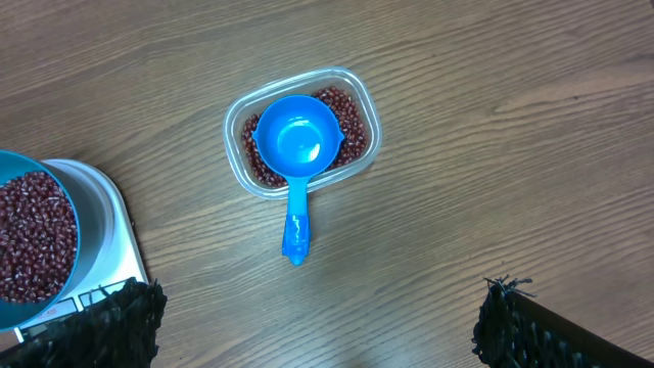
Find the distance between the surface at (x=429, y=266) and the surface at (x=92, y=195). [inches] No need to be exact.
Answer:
15 in.
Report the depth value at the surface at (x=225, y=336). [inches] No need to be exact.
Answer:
16 in.
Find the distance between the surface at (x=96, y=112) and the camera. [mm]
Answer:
408 mm.
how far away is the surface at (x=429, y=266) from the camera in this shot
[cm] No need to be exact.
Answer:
41 cm.
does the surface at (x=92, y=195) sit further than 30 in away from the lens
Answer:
No.
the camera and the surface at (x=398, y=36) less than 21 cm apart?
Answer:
No.
